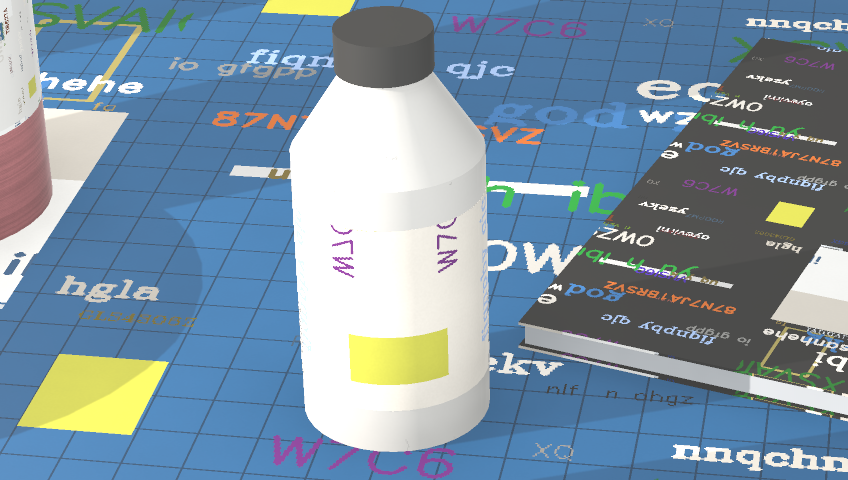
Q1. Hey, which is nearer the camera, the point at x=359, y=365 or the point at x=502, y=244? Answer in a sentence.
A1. In this photo, of the point at x=359, y=365 and the point at x=502, y=244, the one closer to the camera is the point at x=359, y=365.

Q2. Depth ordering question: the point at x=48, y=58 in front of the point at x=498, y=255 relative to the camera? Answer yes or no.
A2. No.

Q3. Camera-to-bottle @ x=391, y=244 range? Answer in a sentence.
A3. The picture puts the bottle @ x=391, y=244 at a depth of 28.9 inches.

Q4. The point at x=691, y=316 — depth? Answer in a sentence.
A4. The point at x=691, y=316 appears at a camera distance of 32.2 inches.

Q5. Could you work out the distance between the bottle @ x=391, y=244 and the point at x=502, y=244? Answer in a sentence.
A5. The straight-line distance between the bottle @ x=391, y=244 and the point at x=502, y=244 is 6.1 inches.

